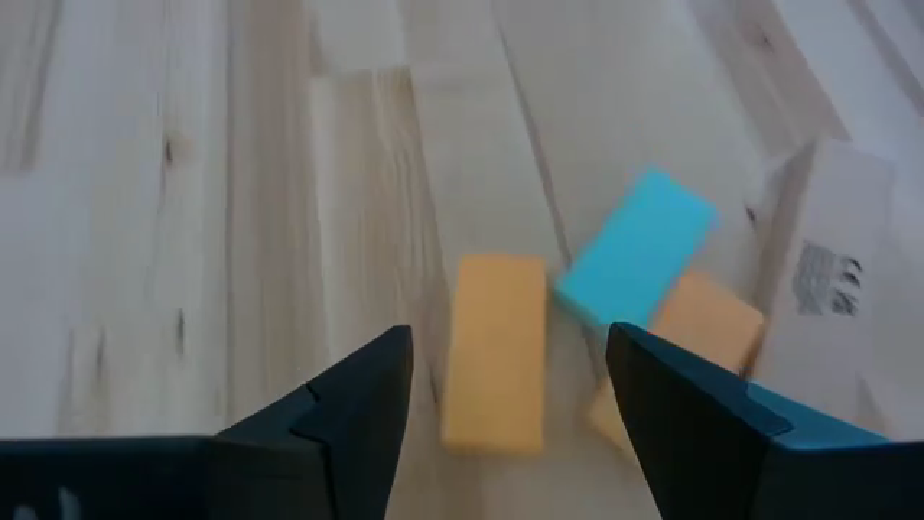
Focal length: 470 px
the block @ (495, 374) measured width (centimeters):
2.9
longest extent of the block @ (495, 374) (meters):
0.062
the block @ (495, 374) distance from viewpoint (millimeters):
143
